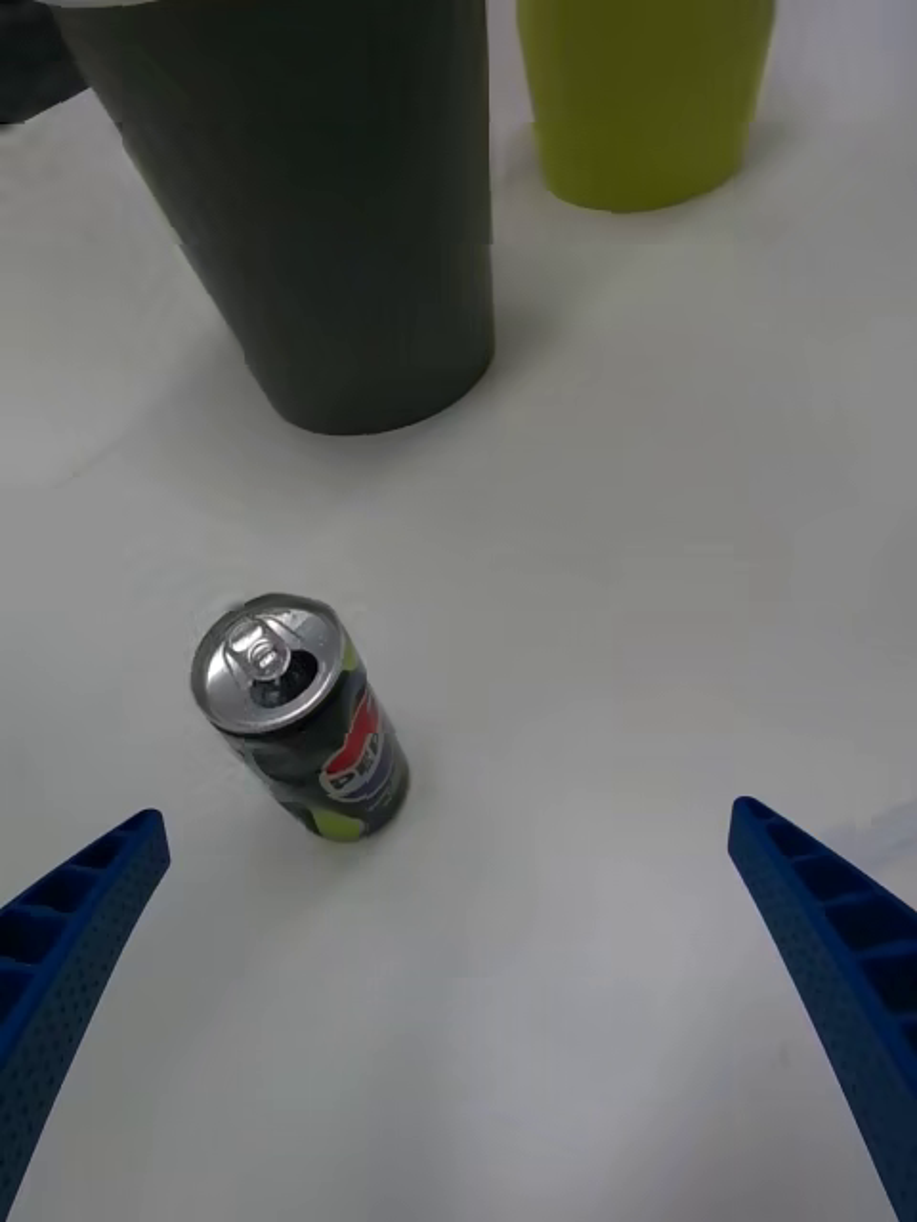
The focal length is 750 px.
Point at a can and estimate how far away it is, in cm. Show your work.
Pixel: (308, 716)
Edge pixels: (238, 754), (371, 687)
Size in the image = √((371 - 238)² + (754 - 687)²) = 149 px
True size ≈ 4.9 cm
Distance from the camera = focal length × true size / size in the image = 750 × 4.9 / 149 = 24.7 cm
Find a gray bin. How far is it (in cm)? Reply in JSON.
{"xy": [308, 212], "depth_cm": 33.9}
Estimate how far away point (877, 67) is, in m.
0.618
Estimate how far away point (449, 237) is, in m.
0.380
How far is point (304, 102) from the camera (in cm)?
29.8
